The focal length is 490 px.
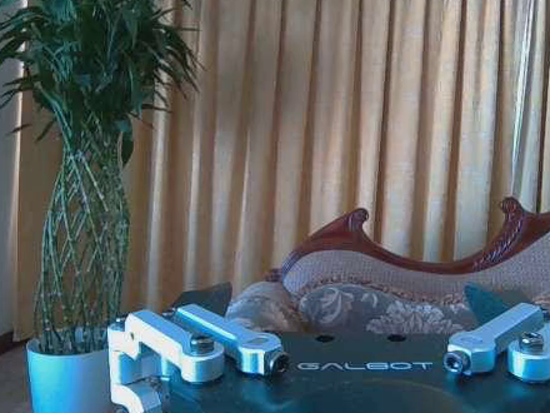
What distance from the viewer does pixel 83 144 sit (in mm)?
1884

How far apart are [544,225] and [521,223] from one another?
0.08 meters

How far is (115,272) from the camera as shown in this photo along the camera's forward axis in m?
1.97

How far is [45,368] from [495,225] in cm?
197.2

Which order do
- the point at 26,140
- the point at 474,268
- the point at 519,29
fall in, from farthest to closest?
the point at 26,140, the point at 519,29, the point at 474,268

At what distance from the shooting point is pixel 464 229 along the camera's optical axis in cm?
231.8

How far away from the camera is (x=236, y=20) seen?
2466 mm

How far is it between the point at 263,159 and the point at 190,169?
1.231ft

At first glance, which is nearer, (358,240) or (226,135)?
(358,240)

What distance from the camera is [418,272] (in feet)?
5.95

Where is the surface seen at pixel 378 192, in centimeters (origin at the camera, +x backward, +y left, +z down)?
(-240.2, -51.1, -7.1)

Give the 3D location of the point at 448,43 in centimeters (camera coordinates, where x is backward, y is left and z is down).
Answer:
(-226.3, -83.3, -78.5)

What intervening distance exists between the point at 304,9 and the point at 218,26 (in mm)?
447

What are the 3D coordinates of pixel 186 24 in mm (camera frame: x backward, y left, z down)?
(-2516, 446, -928)

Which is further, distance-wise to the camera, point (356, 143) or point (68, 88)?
point (356, 143)

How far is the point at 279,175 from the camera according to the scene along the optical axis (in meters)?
2.50

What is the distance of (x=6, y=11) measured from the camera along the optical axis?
2443mm

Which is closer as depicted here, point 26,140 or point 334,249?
point 334,249

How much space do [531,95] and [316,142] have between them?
3.464 ft

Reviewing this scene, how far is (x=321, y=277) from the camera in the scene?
5.773ft

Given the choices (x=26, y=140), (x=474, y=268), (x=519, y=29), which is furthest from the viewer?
(x=26, y=140)

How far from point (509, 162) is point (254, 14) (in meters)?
1.45

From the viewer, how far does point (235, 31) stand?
97.32 inches
